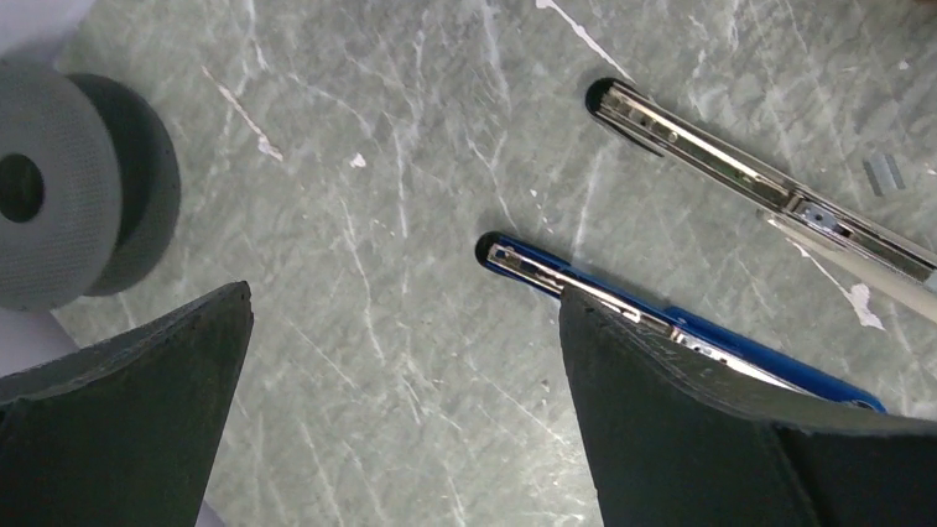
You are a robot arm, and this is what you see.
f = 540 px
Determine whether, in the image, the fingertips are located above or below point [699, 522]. above
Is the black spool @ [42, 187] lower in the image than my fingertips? no
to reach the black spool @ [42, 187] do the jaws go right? no
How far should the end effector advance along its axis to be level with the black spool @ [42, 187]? 215 mm
